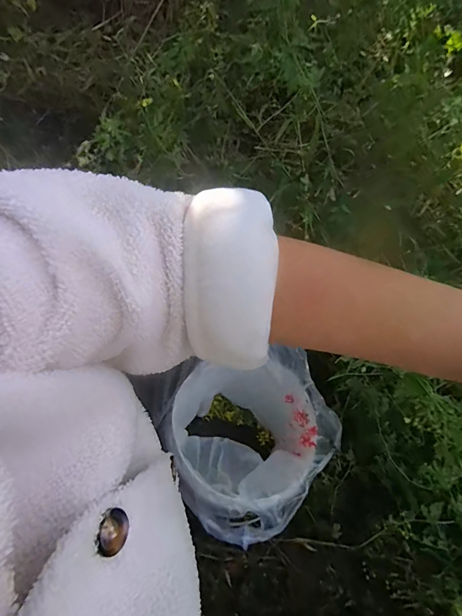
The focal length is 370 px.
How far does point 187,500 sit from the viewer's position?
0.503 meters

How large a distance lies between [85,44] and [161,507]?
4.067ft

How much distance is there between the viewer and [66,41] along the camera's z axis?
3.327ft

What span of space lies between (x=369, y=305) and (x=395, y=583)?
0.474m

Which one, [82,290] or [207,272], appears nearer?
[82,290]

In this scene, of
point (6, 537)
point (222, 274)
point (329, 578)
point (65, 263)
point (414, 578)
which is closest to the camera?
point (6, 537)

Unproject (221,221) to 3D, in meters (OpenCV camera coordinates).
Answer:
(-0.006, -0.051, 0.218)

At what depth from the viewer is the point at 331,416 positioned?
1.863ft

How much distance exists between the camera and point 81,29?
1.027 m

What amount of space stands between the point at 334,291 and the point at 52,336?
0.492 ft

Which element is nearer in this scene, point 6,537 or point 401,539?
point 6,537

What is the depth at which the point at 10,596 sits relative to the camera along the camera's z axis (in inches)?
6.12

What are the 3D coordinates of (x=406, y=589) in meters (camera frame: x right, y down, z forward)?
(0.225, 0.362, 0.474)

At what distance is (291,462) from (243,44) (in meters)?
0.654

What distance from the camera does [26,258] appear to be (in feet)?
0.570

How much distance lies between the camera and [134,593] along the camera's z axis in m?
0.221

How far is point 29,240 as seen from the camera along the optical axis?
0.589 feet

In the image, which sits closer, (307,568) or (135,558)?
(135,558)

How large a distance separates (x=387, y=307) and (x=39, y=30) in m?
1.200

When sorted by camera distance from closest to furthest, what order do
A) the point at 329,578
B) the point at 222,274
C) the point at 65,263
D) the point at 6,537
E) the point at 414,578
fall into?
1. the point at 6,537
2. the point at 65,263
3. the point at 222,274
4. the point at 414,578
5. the point at 329,578

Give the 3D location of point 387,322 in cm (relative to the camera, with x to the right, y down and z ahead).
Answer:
(8.6, 0.8, 20.2)

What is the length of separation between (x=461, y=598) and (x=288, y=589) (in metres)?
0.259

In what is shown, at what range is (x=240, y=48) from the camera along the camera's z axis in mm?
599
